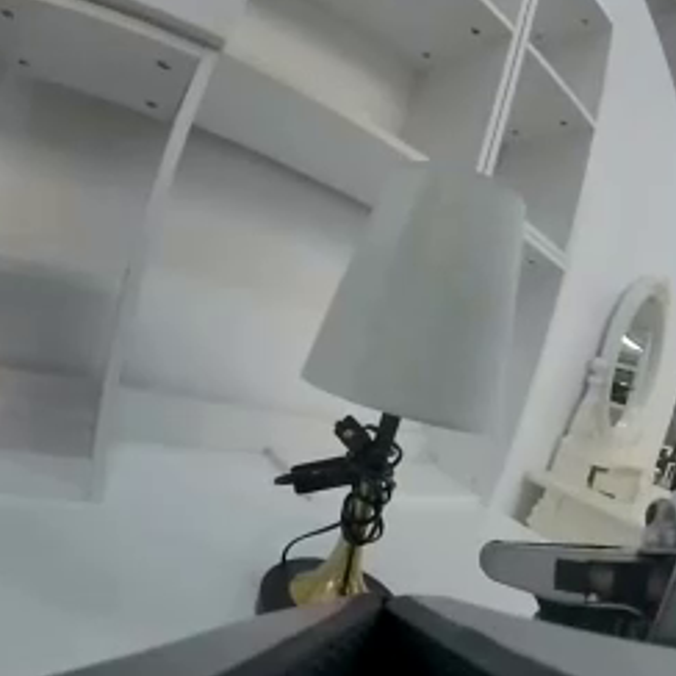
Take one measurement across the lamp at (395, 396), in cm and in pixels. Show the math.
Actual size: about 13.4 cm
Endpoints: (304, 376), (493, 419)
Apparent size = sqrt((493 - 304)^2 + (419 - 376)^2) = 194 px
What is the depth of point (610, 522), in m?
1.096
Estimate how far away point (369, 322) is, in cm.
26.9
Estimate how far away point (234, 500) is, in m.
0.525
